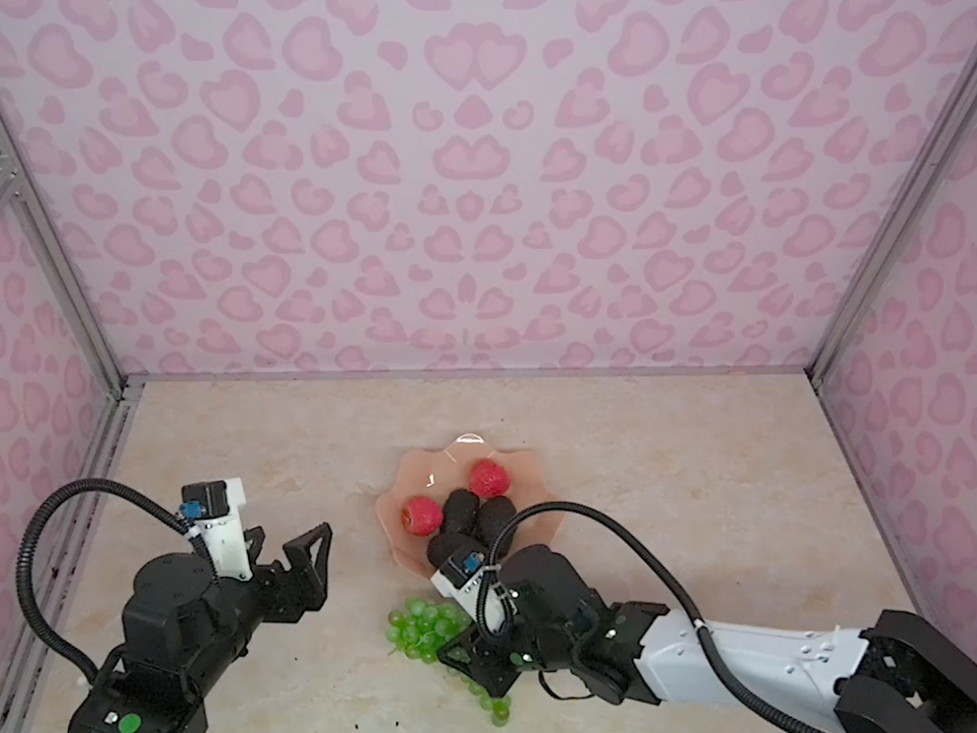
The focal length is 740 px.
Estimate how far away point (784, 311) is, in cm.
118.3
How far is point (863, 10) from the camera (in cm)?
84.8
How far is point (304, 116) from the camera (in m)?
0.94
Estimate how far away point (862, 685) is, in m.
0.47
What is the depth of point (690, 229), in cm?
107.1
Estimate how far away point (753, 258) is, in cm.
110.3
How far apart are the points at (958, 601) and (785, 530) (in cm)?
22.1
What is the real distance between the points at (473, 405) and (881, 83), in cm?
68.0
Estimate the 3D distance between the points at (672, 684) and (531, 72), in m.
0.72
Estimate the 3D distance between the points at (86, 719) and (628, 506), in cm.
76.5
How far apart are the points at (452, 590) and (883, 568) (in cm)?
64.3
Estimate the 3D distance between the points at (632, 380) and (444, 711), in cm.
64.0
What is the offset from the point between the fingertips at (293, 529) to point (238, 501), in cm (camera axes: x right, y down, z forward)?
-3.2, -3.7, -9.3
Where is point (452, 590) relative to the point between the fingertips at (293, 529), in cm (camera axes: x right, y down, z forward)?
16.3, 6.6, 2.4
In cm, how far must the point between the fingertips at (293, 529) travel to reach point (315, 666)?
25.2
